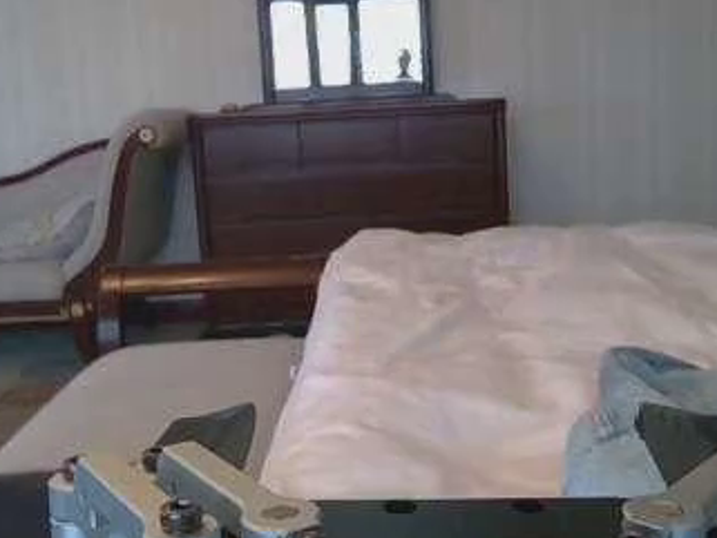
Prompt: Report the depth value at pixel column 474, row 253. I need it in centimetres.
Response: Approximately 152.8 centimetres.

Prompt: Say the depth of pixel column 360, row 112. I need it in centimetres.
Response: About 319.6 centimetres from the camera.

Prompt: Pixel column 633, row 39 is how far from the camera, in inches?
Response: Looks like 142.4 inches.

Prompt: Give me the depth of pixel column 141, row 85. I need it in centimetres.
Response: It's roughly 366.4 centimetres from the lens.

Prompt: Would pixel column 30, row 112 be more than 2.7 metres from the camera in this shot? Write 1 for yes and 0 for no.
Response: 1

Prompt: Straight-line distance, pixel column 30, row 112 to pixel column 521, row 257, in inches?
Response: Around 111.7 inches.

